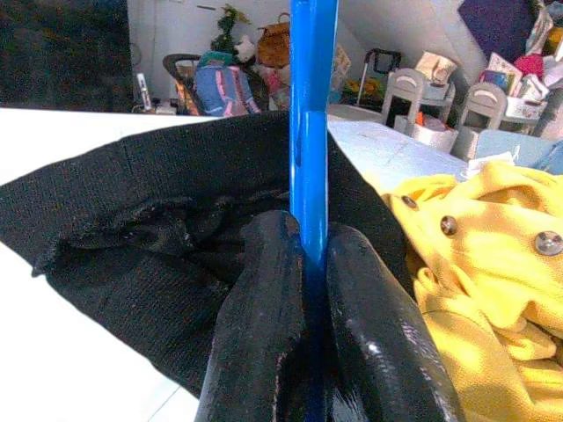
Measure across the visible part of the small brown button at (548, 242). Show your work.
Real size ≈ 1.1 cm
Opposite edges: (548, 231), (548, 255)
Size in the image = 255 - 231 = 24 px
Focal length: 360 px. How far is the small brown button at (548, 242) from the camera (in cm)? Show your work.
Depth = focal length · real size / size in the image = 360 · 1.1 / 24 = 16.5 cm
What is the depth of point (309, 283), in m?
0.080
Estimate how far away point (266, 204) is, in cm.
16.0
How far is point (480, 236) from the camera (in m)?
0.183
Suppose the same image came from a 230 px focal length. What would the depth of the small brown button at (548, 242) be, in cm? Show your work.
Depth = focal length · real size / size in the image = 230 · 1.1 / 24 = 10.5 cm
